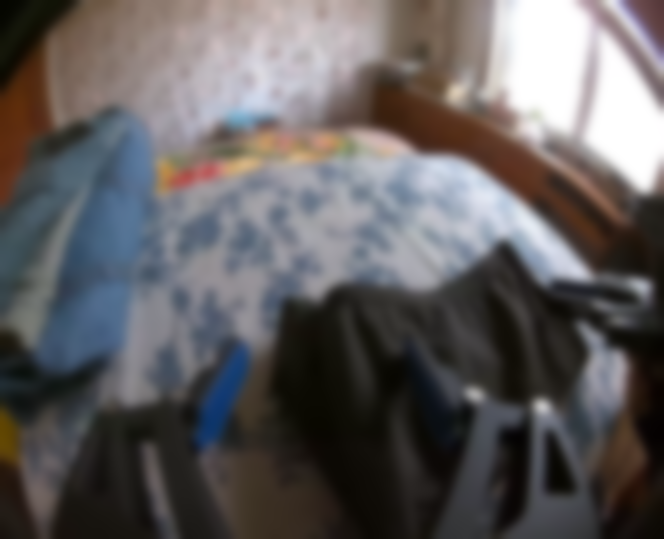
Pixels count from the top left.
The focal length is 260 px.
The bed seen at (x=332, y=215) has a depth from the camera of 24.6 centimeters.
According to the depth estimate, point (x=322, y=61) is 142.7 centimeters from the camera.
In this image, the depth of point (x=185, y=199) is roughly 25.8 centimeters.
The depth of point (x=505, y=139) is 100.7 centimeters.
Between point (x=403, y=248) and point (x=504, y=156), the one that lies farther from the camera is point (x=504, y=156).
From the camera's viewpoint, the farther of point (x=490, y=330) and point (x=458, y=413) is point (x=490, y=330).
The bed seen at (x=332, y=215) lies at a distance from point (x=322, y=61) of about 187.0 centimeters.
